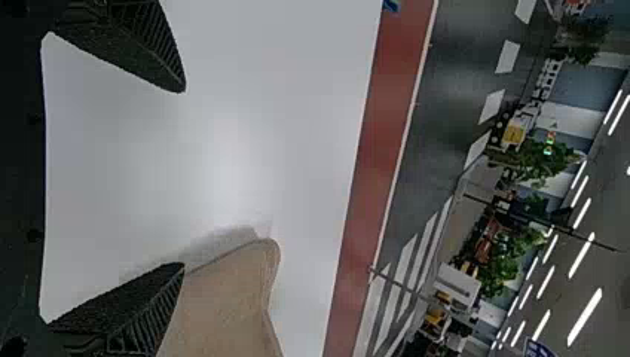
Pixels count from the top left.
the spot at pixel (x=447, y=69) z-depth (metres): 3.52
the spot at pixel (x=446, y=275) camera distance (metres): 7.29
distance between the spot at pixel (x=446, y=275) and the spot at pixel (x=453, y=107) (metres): 4.52
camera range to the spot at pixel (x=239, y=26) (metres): 0.29
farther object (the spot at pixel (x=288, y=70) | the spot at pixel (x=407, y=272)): spot at pixel (x=407, y=272)
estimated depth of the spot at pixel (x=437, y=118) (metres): 3.84
